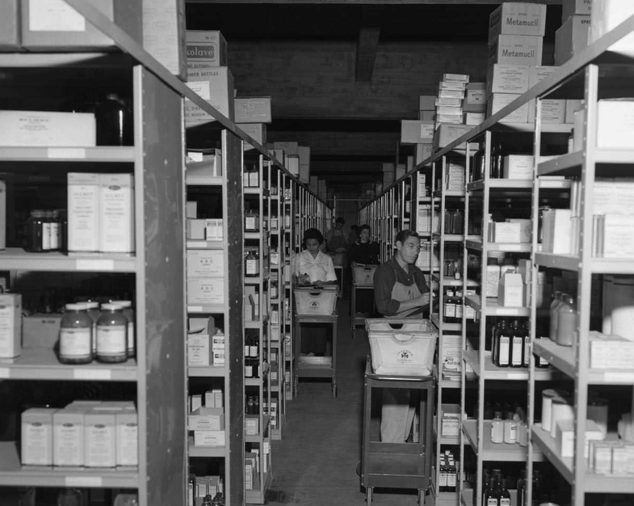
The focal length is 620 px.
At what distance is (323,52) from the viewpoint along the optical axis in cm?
773

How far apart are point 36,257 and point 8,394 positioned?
92 cm

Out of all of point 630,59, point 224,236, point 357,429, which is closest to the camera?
point 630,59

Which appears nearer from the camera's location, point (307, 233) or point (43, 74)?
point (43, 74)

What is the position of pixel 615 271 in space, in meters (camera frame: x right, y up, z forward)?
(1.08, -0.07, 2.22)

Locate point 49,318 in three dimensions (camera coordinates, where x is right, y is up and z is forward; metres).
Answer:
(-1.11, -0.27, 2.62)

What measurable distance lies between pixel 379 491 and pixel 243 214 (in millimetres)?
2533

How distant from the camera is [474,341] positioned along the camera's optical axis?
4700mm

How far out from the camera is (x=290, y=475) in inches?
212

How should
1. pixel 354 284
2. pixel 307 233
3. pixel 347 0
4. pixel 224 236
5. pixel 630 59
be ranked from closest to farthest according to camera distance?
pixel 630 59
pixel 224 236
pixel 347 0
pixel 307 233
pixel 354 284

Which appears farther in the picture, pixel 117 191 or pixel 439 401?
pixel 439 401

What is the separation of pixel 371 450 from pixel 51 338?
115 inches

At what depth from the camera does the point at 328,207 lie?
24223mm

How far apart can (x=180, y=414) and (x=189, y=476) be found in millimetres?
1308

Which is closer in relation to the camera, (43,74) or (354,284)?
(43,74)

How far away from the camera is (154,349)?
2416 mm

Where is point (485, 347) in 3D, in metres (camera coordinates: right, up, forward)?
(1.20, -0.67, 4.38)

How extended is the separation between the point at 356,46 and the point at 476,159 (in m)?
3.68

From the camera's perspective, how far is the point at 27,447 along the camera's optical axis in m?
2.41

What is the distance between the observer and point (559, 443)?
101 inches

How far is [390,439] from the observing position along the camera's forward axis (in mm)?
5098

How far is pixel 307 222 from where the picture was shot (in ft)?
42.5

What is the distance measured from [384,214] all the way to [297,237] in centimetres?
339
